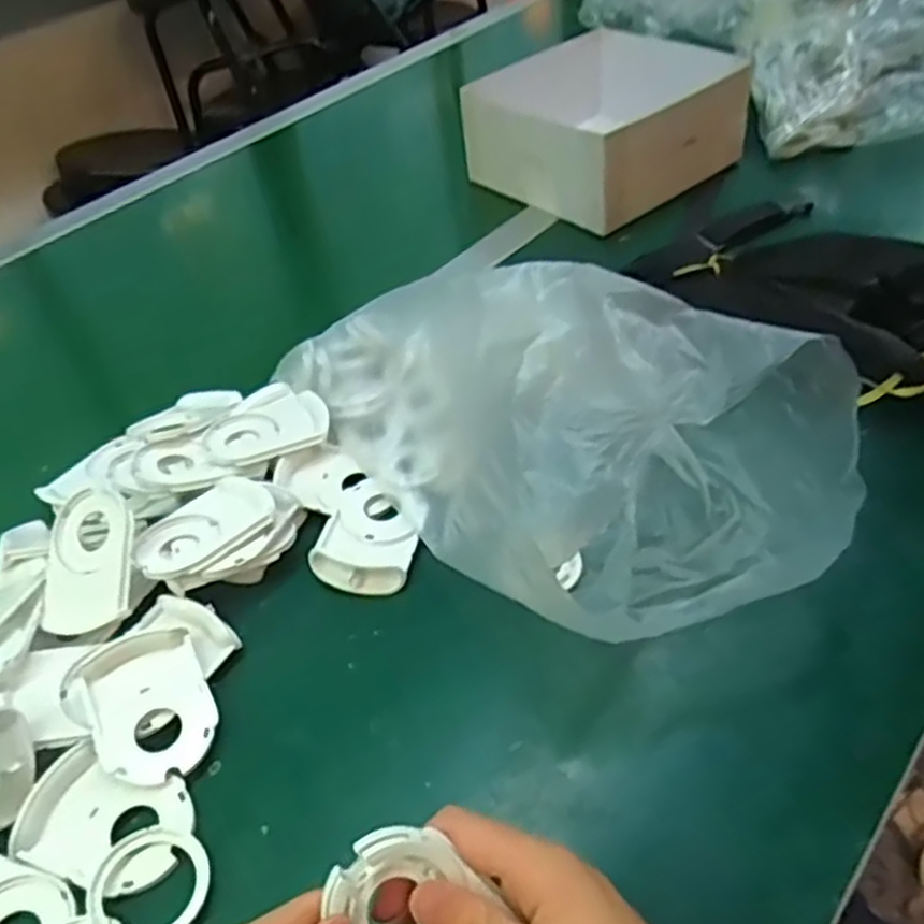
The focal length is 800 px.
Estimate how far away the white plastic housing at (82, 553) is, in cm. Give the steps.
Opposite edges: (95, 488), (80, 635)
Real size ≈ 8.6 cm
Apparent size = √((95 - 80)² + (635 - 488)²) = 148 px
Depth = focal length × real size / apparent size = 800 × 8.6 / 148 = 46.5 cm
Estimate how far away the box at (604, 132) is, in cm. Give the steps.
Opposite edges: (471, 182), (748, 61)
Real size ≈ 30.4 cm
Apparent size = √((748 - 471)² + (182 - 61)²) = 302 px
Depth = focal length × real size / apparent size = 800 × 30.4 / 302 = 80.5 cm
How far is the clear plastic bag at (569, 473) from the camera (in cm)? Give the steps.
Opposite edges: (279, 363), (853, 537)
Real size ≈ 36.7 cm
Apparent size = √((853 - 279)² + (537 - 363)²) = 600 px
Depth = focal length × real size / apparent size = 800 × 36.7 / 600 = 48.9 cm
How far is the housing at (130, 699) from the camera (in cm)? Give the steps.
Opposite edges: (108, 643), (162, 783)
Real size ≈ 7.8 cm
Apparent size = √((162 - 108)² + (783 - 643)²) = 150 px
Depth = focal length × real size / apparent size = 800 × 7.8 / 150 = 41.6 cm
